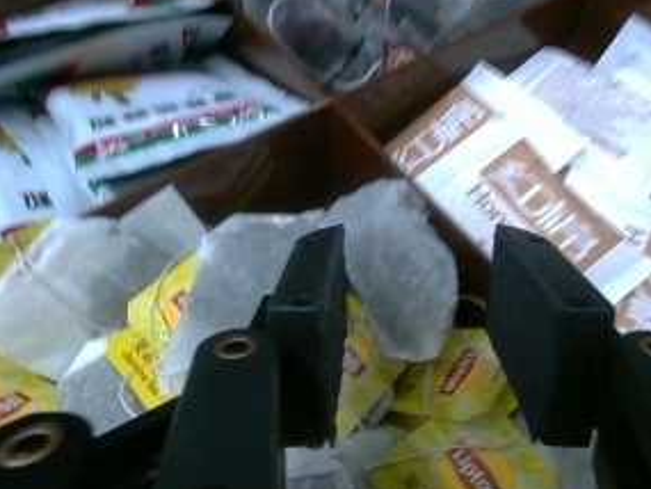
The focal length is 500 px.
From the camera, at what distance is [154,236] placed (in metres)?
0.13

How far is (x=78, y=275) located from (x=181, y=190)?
0.03m

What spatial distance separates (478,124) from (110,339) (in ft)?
0.41

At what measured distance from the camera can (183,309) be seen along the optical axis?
125mm

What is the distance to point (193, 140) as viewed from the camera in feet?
0.46

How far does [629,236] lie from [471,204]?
47 mm

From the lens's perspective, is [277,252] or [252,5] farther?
[252,5]

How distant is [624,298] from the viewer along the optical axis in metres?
0.13

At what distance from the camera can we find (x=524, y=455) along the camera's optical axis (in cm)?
9.8

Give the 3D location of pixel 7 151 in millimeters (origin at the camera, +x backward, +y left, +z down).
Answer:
(-158, 95, -28)

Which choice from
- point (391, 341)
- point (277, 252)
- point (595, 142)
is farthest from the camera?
point (595, 142)

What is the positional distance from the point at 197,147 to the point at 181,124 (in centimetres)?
1.1

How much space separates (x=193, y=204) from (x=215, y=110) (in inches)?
1.19

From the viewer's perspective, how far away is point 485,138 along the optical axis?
15.7cm

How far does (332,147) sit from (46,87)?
0.10 metres

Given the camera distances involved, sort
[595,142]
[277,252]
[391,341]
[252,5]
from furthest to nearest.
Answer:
[252,5] → [595,142] → [277,252] → [391,341]

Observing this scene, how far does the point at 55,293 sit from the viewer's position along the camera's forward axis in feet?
0.40

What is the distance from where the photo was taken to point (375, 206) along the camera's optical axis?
0.12 meters

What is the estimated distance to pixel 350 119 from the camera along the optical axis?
0.14 m

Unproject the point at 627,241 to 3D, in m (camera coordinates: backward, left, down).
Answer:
(-0.138, -0.088, -0.001)

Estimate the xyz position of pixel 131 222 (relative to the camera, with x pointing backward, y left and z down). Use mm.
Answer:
(-130, 49, -5)

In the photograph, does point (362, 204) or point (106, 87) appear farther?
point (106, 87)
